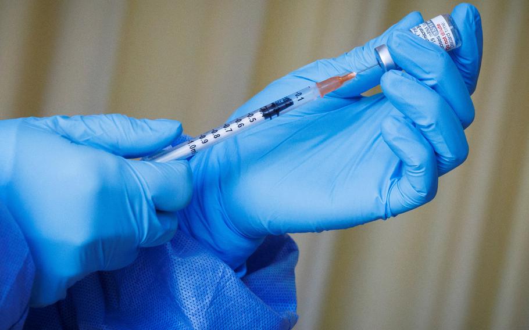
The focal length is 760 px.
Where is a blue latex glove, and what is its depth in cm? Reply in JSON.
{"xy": [342, 146], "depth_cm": 33.5}
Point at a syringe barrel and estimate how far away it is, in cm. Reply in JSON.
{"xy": [236, 125], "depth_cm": 31.7}
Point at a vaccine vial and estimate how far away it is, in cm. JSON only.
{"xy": [429, 33], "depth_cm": 30.0}
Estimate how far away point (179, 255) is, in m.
0.310
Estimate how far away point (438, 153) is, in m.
0.304
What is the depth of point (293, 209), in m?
0.320
